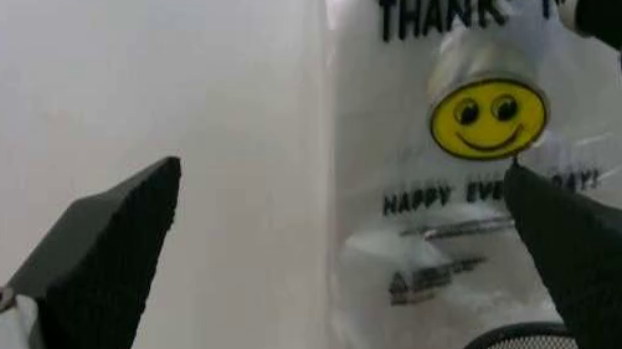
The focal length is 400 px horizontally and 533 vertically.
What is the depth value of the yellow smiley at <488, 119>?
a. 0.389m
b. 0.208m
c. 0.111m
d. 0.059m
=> a.
